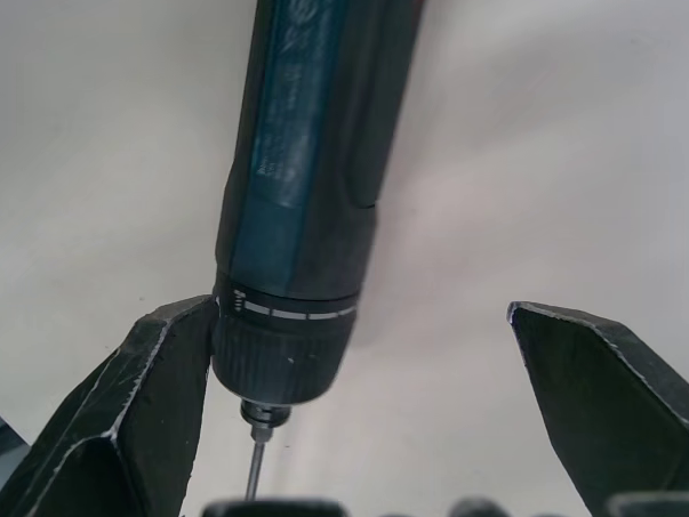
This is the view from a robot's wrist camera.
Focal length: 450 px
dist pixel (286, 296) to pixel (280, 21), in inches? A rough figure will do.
2 inches
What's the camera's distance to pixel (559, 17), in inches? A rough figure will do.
4 inches
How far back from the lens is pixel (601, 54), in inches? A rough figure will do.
5 inches
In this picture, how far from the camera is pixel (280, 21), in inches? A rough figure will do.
4 inches
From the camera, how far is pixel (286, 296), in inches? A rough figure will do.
4 inches
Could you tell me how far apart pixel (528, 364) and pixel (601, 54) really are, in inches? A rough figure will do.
3 inches
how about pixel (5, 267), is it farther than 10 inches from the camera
No
